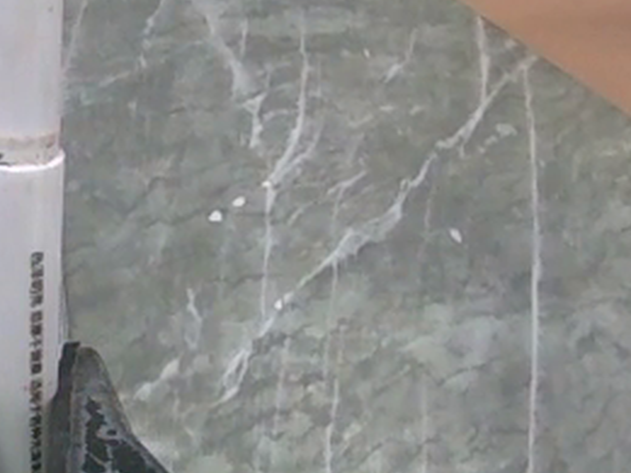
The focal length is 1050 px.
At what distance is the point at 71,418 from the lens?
0.11 metres

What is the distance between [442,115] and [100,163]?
0.14m

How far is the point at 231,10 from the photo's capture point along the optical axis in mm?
381

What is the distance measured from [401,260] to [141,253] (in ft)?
0.32

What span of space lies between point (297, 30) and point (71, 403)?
0.975 ft

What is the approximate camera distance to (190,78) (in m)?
0.36

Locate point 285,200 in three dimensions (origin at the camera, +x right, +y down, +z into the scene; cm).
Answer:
(-1.2, -1.2, 36.4)

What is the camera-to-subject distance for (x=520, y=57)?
0.44 meters

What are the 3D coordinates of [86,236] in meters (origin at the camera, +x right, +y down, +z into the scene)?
(-0.072, 0.000, 0.323)

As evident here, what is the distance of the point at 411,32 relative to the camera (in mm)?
418

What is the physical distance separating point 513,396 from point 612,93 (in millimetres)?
141

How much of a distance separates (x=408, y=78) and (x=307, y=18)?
0.147ft

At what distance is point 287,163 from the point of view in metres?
0.37

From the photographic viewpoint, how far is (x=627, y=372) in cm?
41.0

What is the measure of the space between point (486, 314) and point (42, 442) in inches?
11.55

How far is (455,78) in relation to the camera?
421 millimetres

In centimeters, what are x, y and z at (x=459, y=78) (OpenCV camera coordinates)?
(5.2, -6.0, 42.2)

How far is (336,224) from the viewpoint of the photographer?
0.37 m
